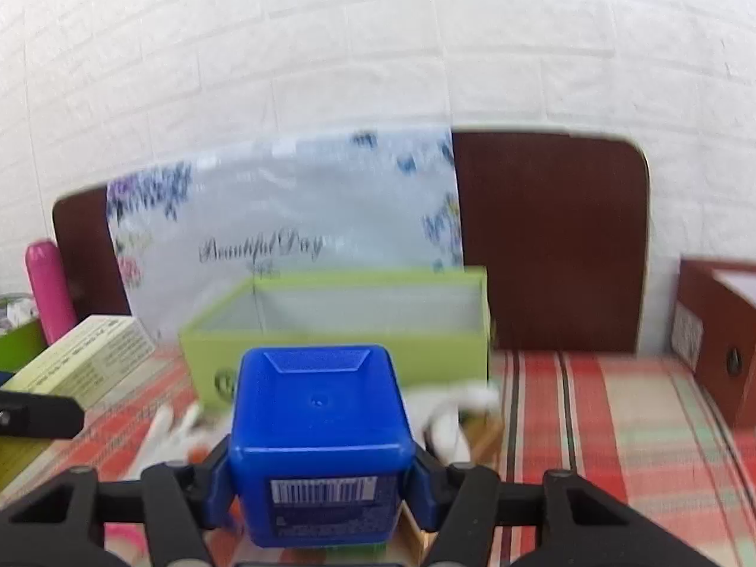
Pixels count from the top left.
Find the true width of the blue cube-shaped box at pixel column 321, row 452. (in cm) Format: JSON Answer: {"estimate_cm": 4.8}
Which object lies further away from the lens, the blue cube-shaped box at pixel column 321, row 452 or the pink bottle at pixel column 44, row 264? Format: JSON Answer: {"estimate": "pink bottle"}
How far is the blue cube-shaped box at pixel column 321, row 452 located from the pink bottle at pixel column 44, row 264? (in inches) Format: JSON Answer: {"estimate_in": 26.3}
